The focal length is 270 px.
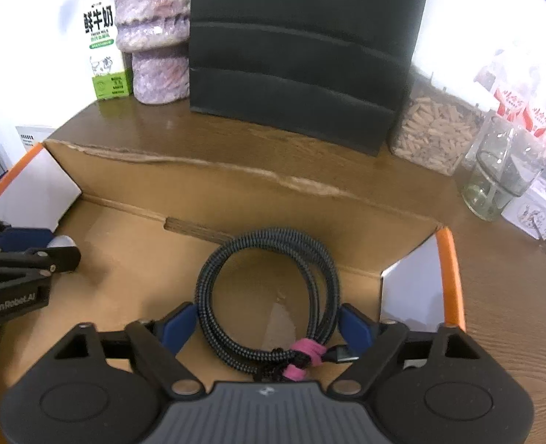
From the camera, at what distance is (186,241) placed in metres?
0.205

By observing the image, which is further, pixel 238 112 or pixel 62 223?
pixel 238 112

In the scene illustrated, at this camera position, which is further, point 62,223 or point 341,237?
point 62,223

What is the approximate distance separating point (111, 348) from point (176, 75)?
37.9cm

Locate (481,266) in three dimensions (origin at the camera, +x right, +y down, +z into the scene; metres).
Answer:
(0.214, 0.040, 0.217)

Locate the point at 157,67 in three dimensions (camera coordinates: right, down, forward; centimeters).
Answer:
(-16.0, -22.2, 31.8)

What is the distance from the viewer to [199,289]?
14.3 centimetres

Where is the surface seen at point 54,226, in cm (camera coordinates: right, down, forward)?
(-20.0, 0.0, 19.3)

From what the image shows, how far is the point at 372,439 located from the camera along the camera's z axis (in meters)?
0.036

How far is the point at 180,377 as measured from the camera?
0.057m

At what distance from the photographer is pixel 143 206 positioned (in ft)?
0.701

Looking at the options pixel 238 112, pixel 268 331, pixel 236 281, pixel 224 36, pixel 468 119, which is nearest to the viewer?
pixel 268 331

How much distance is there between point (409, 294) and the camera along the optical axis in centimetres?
15.0

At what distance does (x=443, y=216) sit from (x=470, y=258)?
5.5 cm

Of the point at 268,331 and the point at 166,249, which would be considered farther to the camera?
the point at 166,249

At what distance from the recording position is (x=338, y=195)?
156 mm

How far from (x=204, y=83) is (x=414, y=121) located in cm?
26.1

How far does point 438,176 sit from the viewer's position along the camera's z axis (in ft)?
0.994

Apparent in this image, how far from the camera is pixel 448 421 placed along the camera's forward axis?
0.118 ft

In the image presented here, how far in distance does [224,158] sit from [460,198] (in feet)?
0.938

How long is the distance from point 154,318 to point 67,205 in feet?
0.488

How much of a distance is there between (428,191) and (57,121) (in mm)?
956

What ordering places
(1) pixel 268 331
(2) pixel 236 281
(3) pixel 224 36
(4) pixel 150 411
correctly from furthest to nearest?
1. (3) pixel 224 36
2. (2) pixel 236 281
3. (1) pixel 268 331
4. (4) pixel 150 411
